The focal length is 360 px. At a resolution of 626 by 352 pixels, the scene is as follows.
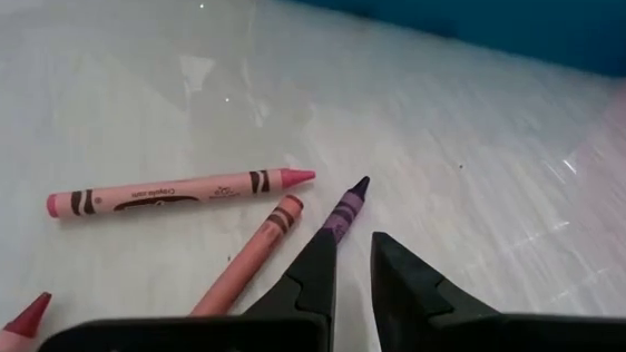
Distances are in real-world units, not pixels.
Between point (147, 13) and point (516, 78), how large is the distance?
0.209 m

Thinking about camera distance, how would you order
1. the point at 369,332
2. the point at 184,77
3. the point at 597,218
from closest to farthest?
the point at 369,332, the point at 597,218, the point at 184,77

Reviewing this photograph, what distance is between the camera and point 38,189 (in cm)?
13.1

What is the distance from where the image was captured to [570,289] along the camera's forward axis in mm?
123

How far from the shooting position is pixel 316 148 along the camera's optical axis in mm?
155

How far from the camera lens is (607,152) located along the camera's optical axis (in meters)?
0.168

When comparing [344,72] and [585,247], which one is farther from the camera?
[344,72]

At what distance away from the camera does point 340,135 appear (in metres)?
0.160

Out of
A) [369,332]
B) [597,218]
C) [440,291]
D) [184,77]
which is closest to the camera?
[440,291]

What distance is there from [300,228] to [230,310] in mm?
36

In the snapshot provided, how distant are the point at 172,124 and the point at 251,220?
6.0cm

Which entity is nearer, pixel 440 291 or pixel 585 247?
pixel 440 291

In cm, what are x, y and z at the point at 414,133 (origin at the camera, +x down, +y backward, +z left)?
(-2.0, -16.5, -4.7)

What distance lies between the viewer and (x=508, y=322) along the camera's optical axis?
4.0 cm

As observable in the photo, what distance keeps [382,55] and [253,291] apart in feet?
0.481

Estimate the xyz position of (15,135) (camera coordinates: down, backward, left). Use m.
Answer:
(-0.016, -0.145, 0.119)

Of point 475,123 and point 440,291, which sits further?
point 475,123

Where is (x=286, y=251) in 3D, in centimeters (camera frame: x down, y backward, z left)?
(2.6, -12.5, 0.9)

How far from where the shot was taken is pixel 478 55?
0.691 ft

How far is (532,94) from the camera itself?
0.631 feet

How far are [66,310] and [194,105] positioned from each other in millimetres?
94

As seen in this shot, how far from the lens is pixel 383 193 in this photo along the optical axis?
0.142 m

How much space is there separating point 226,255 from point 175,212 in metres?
0.026
